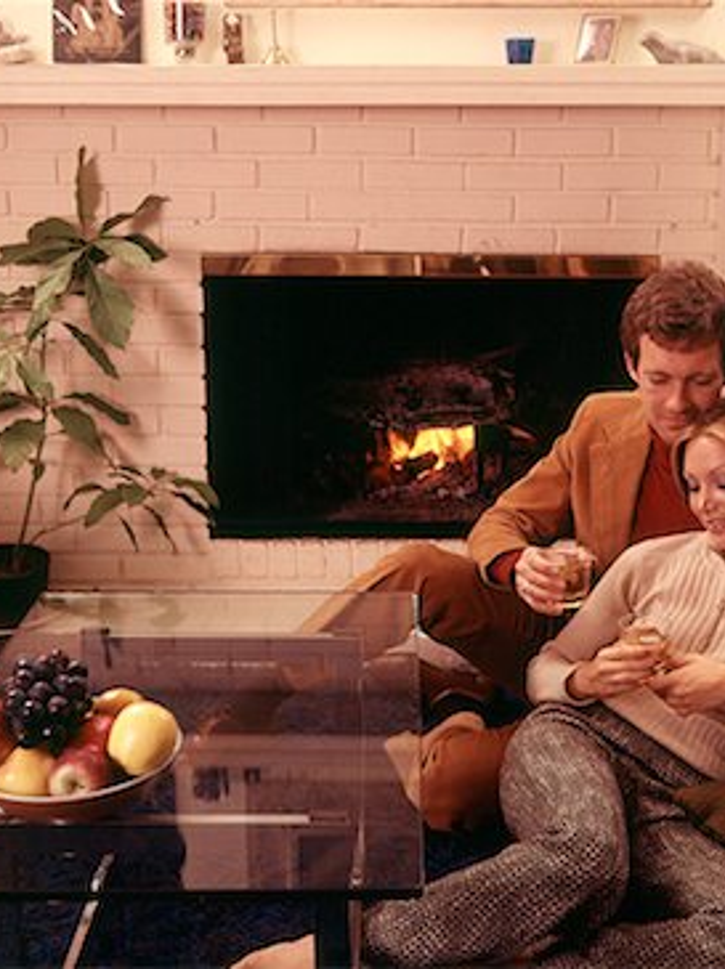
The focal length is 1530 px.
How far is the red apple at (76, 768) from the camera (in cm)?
175.9
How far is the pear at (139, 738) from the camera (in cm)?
181.0
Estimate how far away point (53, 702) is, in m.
1.798
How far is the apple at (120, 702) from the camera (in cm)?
192.2
